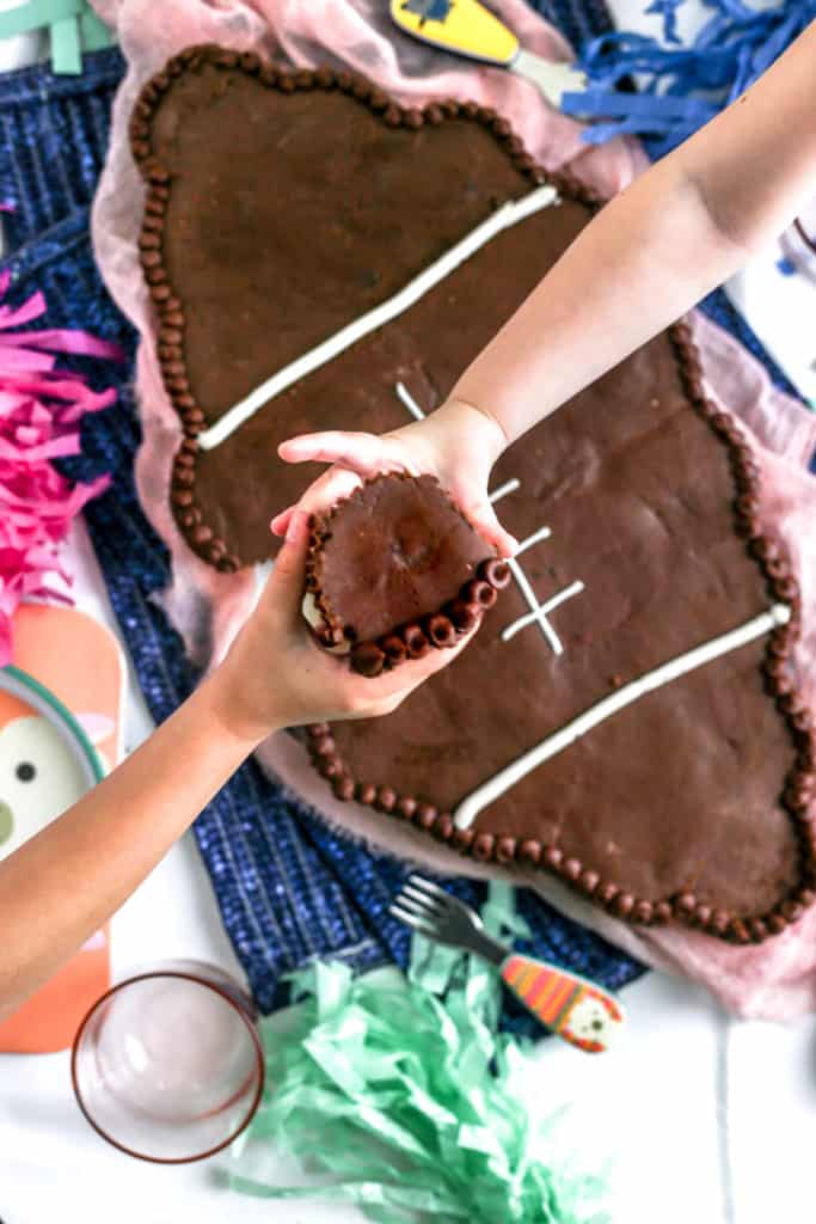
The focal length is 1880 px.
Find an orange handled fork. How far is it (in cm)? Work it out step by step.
Location: (516, 971)
Edge pixels: (402, 889), (614, 1036)
Apparent size = sqrt((614 - 402)**2 + (1036 - 889)**2) = 258 px
Real size ~ 12.9 cm
Distance = focal length * real size / apparent size = 1880 * 12.9 / 258 = 94.0 cm
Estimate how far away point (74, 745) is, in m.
0.94
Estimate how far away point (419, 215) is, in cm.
96.6
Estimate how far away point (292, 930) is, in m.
0.95
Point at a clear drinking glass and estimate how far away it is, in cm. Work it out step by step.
Location: (169, 1062)
Edge pixels: (130, 1155), (213, 966)
Apparent size = sqrt((213 - 130)**2 + (1155 - 966)**2) = 206 px
Real size ~ 9.9 cm
Distance = focal length * real size / apparent size = 1880 * 9.9 / 206 = 90.3 cm
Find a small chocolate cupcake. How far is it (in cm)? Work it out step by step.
Location: (397, 573)
Edge pixels: (308, 622), (472, 528)
Apparent size = sqrt((472 - 308)**2 + (622 - 528)**2) = 189 px
Real size ~ 7.1 cm
Distance = focal length * real size / apparent size = 1880 * 7.1 / 189 = 70.6 cm
